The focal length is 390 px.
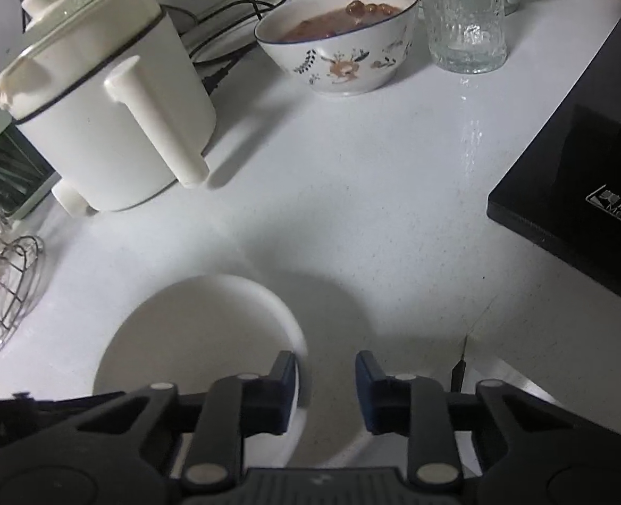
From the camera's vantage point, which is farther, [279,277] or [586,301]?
[279,277]

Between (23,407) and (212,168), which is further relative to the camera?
(212,168)

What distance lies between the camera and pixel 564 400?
0.494ft

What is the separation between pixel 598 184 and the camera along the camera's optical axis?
198 mm

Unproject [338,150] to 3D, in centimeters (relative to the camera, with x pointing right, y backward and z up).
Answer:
(2.2, -29.8, 7.9)

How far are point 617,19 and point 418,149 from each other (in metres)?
0.399

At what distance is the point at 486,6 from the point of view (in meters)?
0.265

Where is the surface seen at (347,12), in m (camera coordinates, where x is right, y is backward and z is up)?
(0.037, -0.353, 0.250)

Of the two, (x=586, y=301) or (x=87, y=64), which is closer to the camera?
(x=586, y=301)

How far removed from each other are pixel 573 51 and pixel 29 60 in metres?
0.489

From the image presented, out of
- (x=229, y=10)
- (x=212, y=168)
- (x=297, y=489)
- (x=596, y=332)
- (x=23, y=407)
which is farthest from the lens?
(x=229, y=10)

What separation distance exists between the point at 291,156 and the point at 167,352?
190 millimetres

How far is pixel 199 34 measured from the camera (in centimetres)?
55.1

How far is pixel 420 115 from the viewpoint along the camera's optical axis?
0.976ft

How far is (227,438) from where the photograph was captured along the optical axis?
6.6cm

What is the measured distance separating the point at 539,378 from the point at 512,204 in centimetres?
10.2

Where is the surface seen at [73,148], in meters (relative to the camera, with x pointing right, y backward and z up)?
(-0.195, -0.273, 0.086)

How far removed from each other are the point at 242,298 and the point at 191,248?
12.5 centimetres

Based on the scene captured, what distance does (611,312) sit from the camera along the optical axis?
6.47 inches

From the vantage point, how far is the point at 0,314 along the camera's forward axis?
0.309 meters

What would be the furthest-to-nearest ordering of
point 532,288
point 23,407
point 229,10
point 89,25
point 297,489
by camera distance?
point 229,10 > point 89,25 > point 532,288 > point 23,407 > point 297,489

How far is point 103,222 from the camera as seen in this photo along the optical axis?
0.347m

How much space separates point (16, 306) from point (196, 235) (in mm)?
225
